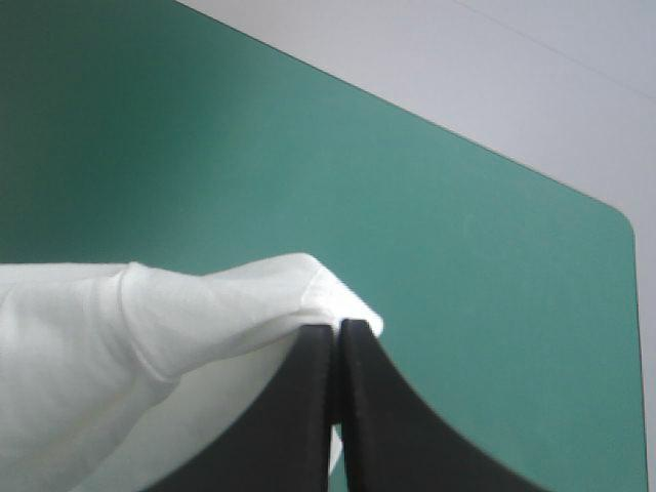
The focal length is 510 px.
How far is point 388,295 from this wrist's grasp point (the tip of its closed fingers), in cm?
38.7

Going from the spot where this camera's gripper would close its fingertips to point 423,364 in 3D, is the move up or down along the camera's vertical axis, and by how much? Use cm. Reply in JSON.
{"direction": "down", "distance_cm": 10.2}

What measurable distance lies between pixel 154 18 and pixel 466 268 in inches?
17.46

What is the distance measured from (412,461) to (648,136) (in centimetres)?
87.8

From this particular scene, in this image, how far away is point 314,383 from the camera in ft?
0.291

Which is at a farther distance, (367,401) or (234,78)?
(234,78)

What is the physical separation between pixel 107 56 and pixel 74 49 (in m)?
0.031

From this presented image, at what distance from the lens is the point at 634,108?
0.805m

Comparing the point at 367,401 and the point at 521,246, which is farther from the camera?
the point at 521,246

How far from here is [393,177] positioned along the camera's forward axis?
57.9 cm

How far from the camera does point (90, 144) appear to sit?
47.2 centimetres

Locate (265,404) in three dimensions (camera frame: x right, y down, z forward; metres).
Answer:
(-0.010, 0.029, 0.082)

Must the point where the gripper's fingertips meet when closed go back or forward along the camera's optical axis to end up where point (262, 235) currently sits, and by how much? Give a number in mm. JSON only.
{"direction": "forward", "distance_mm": 365}

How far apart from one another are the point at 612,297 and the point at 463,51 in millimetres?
380

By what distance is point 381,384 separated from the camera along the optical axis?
0.289 feet

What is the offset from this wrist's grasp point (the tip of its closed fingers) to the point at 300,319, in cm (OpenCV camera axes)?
(-0.8, -0.6, 1.5)

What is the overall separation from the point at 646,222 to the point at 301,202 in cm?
48.5

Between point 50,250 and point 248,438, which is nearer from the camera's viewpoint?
point 248,438

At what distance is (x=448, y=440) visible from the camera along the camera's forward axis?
0.071 metres

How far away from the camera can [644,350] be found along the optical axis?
581mm

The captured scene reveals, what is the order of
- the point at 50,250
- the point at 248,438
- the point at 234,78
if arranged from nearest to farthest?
the point at 248,438, the point at 50,250, the point at 234,78

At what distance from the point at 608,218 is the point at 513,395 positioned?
0.306 m

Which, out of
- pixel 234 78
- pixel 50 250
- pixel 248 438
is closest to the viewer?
pixel 248 438

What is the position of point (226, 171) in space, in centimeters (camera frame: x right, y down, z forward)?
(-10.1, -5.1, 50.8)

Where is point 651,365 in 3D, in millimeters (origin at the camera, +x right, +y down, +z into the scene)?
(364, 161, 573)

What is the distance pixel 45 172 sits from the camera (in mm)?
445

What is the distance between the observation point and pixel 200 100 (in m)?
0.538
